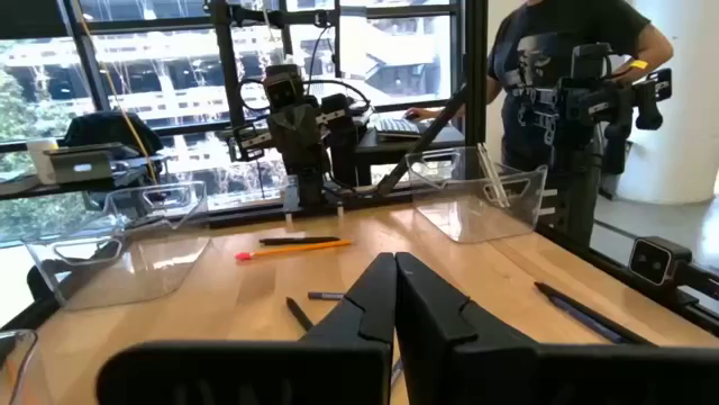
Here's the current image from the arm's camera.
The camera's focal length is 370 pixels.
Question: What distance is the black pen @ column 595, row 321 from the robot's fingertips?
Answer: 362 mm

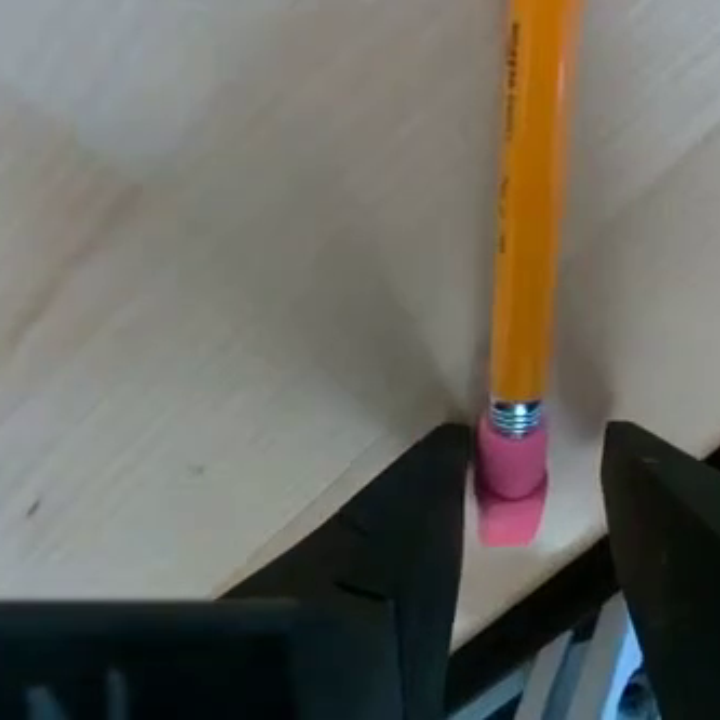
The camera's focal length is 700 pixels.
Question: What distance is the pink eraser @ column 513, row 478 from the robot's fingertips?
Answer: 7 mm

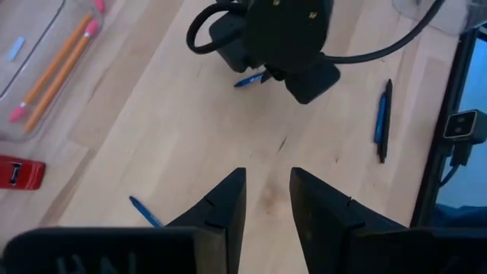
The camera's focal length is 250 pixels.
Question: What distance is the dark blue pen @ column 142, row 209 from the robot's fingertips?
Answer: 286 mm

